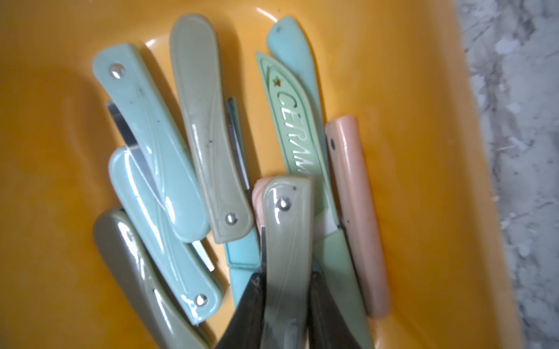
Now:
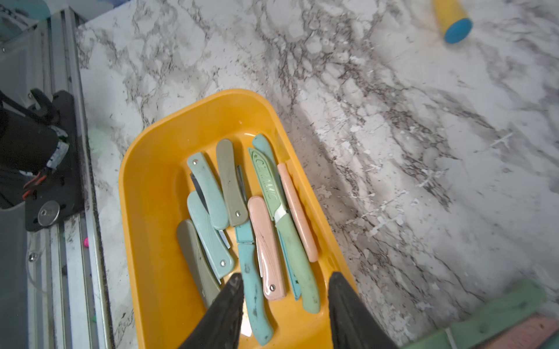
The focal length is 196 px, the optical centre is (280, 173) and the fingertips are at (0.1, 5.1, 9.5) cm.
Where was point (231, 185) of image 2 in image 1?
[214, 151]
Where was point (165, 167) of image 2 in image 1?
[41, 80]
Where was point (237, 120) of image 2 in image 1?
out of view
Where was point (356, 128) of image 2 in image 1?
[509, 46]
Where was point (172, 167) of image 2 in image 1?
[59, 80]
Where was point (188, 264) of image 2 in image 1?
[130, 299]
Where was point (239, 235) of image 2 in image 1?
[232, 253]
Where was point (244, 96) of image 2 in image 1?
out of view
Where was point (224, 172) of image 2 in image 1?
[198, 116]
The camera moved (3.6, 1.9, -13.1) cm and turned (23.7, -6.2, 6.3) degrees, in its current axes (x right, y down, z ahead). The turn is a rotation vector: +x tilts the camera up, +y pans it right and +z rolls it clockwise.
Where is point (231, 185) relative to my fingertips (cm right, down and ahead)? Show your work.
In image 1: (214, 151)
Lens distortion: small
Without the rotation = (214, 151) rotated by (-23.7, 6.2, -6.3) degrees = (237, 240)
Parallax in y = 240 − 185 = 55 px
Pixels from centre = 240 − 173 = 67 px
Depth = (focal length × move down − pixels from centre × move ahead) / parallax = (196 × 1.9 − 67 × (-13.1)) / 55 = (372.4 − (-877.7)) / 55 = 1250.1 / 55 = 22.7 cm
Right of the camera = (x − centre x) × depth / focal length = (231 − 280) × 22.7 / 196 = -5.7 cm
Down from the camera = (y − centre y) × depth / focal length = (185 − 173) × 22.7 / 196 = 1.4 cm
From the fingertips = (right, down, depth) − fingertips = (-5.7, 1.4, 22.7) − (0.1, 5.1, 9.5) = (-5.8, -3.7, 13.2) cm
Between the fingers? no
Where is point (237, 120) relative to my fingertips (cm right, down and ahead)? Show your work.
In image 1: out of view, so can't triangulate
Depth ≈ 24.0 cm
Right of the camera ≈ -5.3 cm
Down from the camera ≈ -6.0 cm
From the fingertips = (right, down, depth) − fingertips = (-5.3, -6.0, 24.0) − (0.1, 5.1, 9.5) = (-5.4, -11.1, 14.5) cm
Between the fingers? no
